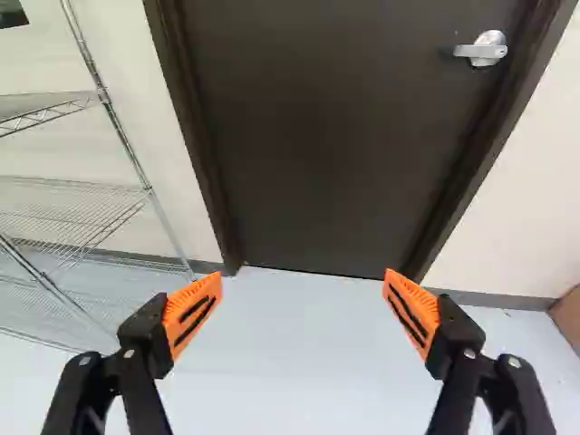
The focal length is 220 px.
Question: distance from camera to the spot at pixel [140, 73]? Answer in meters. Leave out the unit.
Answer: 0.687

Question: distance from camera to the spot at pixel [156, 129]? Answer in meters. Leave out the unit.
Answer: 0.786

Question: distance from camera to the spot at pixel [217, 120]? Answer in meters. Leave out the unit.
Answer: 0.773

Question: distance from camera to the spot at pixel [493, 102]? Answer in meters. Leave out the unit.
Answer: 0.600

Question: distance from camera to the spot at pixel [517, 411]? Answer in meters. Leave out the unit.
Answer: 0.080

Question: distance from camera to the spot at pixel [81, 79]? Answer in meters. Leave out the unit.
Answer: 0.726

